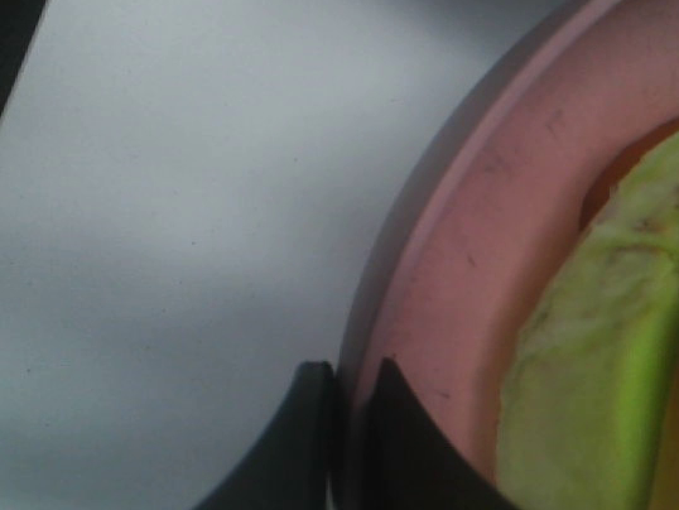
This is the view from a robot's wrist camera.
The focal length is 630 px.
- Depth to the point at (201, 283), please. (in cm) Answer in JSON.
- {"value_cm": 23.8}
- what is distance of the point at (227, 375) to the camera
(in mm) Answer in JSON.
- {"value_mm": 250}
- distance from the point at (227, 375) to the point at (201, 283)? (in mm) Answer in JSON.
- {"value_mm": 39}
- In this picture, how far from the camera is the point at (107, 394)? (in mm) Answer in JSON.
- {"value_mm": 237}
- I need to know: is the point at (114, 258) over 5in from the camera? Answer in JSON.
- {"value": true}
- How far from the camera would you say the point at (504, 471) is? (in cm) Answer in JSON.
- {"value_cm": 12.7}
